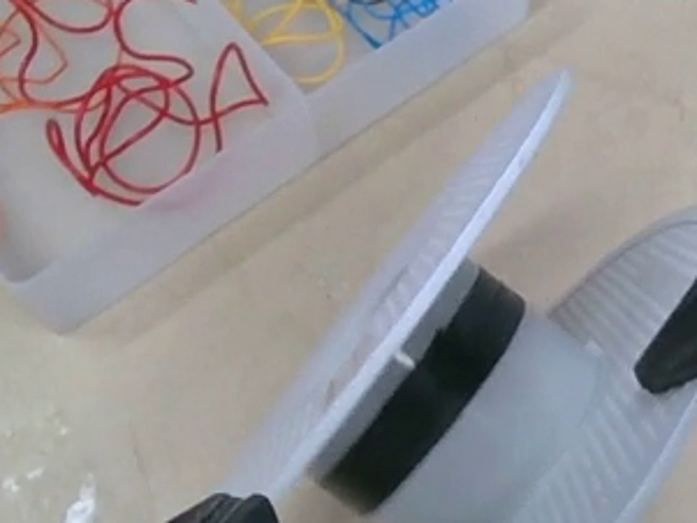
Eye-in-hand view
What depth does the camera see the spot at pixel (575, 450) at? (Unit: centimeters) About 25.0 cm from the camera.
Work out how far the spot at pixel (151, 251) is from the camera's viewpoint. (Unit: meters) Looks like 0.464 m.
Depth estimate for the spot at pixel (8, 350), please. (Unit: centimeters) Estimated at 47.0 cm.
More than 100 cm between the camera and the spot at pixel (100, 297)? No.
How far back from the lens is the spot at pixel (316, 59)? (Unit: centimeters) Looks like 51.8 cm.
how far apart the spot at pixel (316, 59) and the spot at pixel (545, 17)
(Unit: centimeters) Estimated: 12.4 cm.
